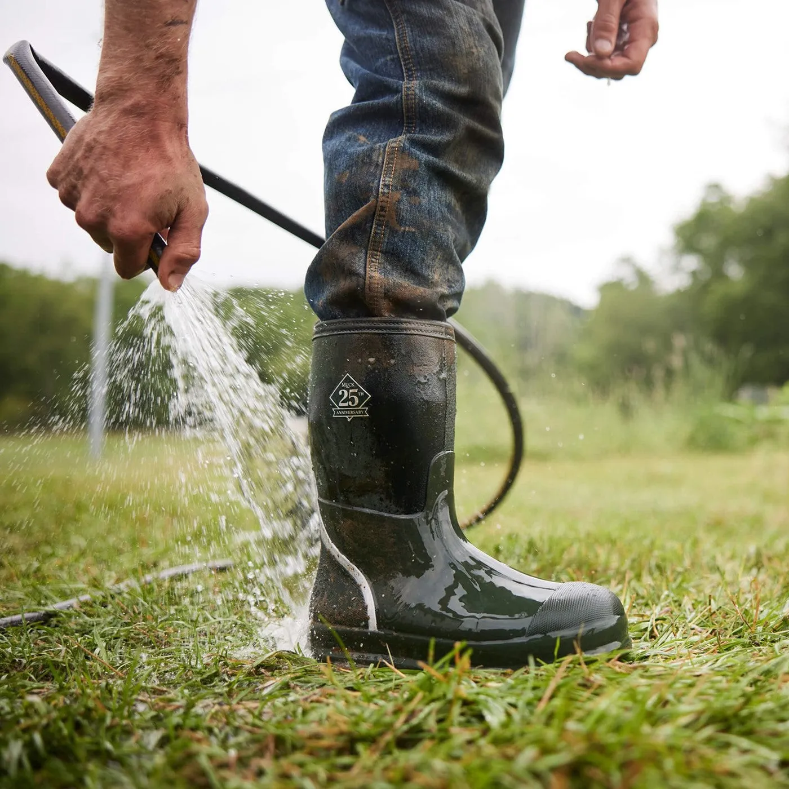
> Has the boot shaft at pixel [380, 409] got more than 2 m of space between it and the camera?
No.
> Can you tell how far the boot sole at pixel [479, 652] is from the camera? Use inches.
39.3 in.
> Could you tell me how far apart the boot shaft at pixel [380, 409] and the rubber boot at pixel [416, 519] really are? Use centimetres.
11.5 cm.
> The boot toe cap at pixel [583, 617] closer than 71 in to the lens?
Yes.
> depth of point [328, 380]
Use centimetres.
107.9 cm.
